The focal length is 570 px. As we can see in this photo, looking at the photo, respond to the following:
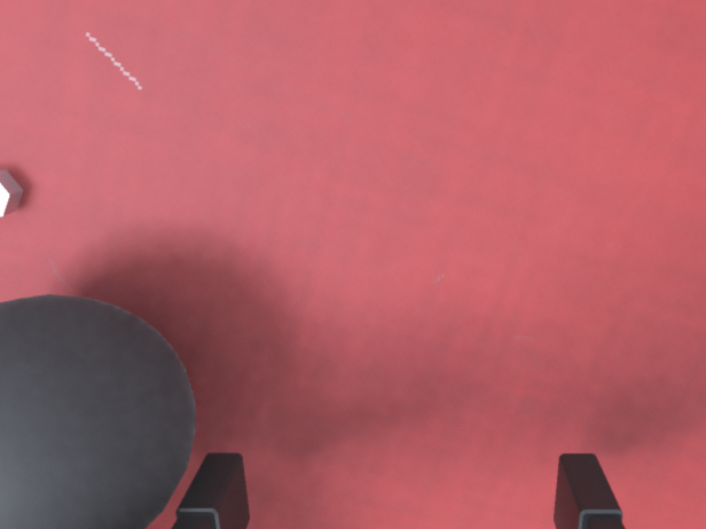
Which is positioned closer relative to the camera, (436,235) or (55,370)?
(55,370)

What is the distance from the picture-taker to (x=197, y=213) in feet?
0.447

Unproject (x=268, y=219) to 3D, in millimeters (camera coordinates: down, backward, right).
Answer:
(-11, -135, -19)

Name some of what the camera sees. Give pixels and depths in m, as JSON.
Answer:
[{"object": "ball", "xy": [51, 423], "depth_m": 0.101}]

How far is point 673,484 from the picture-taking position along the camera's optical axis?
0.149 m

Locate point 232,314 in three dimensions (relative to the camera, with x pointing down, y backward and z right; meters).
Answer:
(0.012, -0.144, -0.029)

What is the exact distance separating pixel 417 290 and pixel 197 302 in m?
0.054

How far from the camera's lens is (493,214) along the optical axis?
12.9 centimetres

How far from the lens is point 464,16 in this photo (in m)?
0.117

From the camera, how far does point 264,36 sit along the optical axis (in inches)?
4.81

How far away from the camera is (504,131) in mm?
123

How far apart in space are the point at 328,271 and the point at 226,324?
29 mm

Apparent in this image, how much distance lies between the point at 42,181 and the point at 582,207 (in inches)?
4.86

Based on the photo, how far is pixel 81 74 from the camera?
0.422 ft

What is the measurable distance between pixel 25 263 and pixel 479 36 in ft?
0.387

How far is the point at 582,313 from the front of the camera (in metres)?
0.135

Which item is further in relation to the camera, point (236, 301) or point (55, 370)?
point (236, 301)
